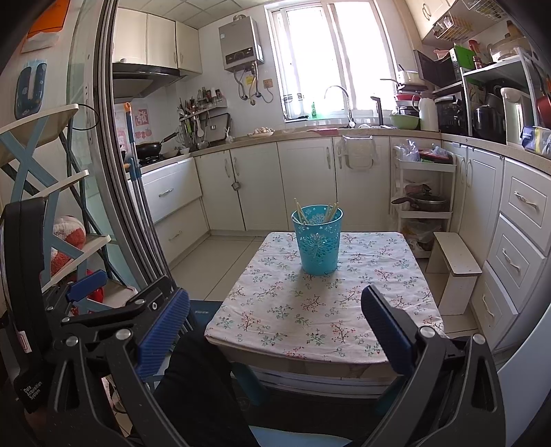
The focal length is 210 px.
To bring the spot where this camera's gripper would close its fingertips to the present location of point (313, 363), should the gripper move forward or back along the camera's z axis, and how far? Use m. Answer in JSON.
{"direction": "forward", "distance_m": 0.200}

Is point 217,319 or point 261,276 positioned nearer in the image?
point 217,319

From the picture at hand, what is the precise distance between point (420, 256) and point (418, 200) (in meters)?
0.349

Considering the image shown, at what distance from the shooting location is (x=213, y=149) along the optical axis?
1484 millimetres

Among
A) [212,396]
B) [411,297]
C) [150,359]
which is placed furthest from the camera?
[411,297]

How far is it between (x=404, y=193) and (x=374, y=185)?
247 millimetres

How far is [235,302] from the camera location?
19.38 inches

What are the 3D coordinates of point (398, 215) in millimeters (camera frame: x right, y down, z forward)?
(696, -83, 1057)

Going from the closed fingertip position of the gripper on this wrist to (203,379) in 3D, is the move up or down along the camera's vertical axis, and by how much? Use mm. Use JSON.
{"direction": "down", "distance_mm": 246}

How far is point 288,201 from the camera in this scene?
4.925 ft

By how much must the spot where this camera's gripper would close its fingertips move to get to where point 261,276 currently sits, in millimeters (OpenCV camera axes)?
(-42, 94, 451)

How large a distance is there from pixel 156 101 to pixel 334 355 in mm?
2431

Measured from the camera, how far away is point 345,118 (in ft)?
5.198

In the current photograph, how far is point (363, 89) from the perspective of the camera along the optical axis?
1434 mm

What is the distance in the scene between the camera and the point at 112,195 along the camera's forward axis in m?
0.441

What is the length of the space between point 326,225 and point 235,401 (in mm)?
429

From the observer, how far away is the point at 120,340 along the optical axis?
57 millimetres

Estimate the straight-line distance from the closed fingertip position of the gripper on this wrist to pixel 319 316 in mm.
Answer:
340

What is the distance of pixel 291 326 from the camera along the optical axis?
0.406 m

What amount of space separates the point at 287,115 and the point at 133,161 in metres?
1.527

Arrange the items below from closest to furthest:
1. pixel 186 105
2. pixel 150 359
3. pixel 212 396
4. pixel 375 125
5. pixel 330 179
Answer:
1. pixel 150 359
2. pixel 212 396
3. pixel 330 179
4. pixel 375 125
5. pixel 186 105

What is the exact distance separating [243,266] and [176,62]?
6.288ft

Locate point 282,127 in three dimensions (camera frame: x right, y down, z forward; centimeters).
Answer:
(5.7, -93.7, 177.3)

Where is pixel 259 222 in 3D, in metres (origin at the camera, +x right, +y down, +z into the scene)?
(-0.135, -0.063, 1.664)

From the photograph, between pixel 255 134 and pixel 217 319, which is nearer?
pixel 217 319

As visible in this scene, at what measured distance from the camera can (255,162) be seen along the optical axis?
4.725 ft

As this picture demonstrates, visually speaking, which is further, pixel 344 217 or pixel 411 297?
pixel 344 217
